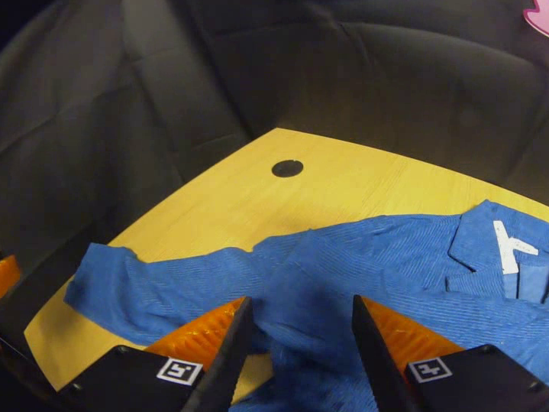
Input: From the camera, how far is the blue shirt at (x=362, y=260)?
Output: Roughly 24.1 cm.
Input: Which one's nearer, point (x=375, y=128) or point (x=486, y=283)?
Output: Going with point (x=486, y=283).
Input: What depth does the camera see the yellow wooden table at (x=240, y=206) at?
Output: Approximately 35.5 cm.
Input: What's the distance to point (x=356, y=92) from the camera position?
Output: Looks like 36.1 cm.
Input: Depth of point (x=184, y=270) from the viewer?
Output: 28.0 cm.
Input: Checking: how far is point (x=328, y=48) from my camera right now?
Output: Estimated at 32.0 cm.
